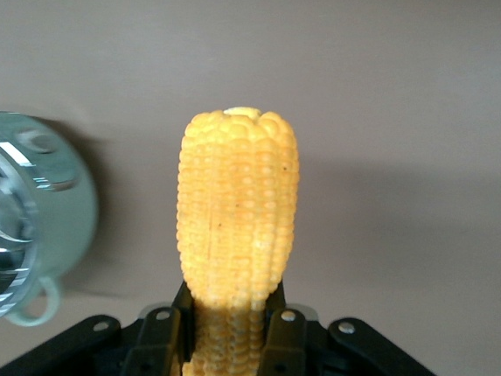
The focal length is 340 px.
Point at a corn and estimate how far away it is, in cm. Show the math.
Pixel: (240, 156)
Edges: (178, 240), (291, 243)
Size in the image = √((291 - 178)² + (243 - 240)²) = 113 px
Actual size ≈ 4.4 cm
Distance = focal length × actual size / size in the image = 340 × 4.4 / 113 = 13.2 cm
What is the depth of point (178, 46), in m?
0.443
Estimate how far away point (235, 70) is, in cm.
44.4
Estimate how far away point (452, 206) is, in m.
0.460
